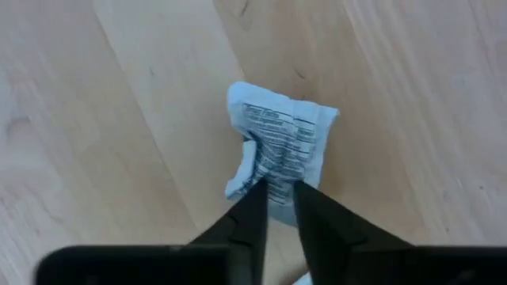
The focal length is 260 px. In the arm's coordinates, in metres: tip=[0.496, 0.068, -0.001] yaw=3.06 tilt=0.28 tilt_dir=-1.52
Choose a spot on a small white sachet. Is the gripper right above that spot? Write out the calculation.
Small white sachet: pixel (279, 146)
Going straight down, the gripper lands at: (279, 189)
Gap right in the image ≈ -0.001 m
Gap up in the image ≈ 0.019 m
Image right, in the arm's axes = (cos(yaw), sin(yaw)) = (cos(3.06), sin(3.06)) = (-0.997, 0.082)
Image up, in the arm's axes = (-sin(yaw), cos(yaw)) = (-0.082, -0.997)
Move = gap right × image right + gap up × image up = -0.001 × (-0.997, 0.082) + 0.019 × (-0.082, -0.997) = (-0.001, -0.019) m
Target = tip + move = (0.496, 0.068) + (-0.001, -0.019) = (0.495, 0.049) m
Length of the move = √((-0.001)² + (-0.019)²) = 0.019 m
Lined up (within 0.02 m)? 0.019 < 0.02, so yes
